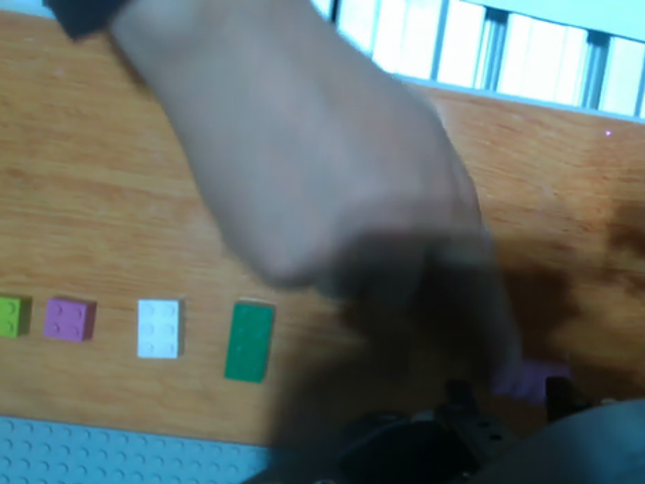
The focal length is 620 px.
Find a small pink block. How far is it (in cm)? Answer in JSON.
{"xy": [70, 314], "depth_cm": 25.5}
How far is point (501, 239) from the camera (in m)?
0.272
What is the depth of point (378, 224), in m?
0.203
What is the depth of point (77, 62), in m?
0.256
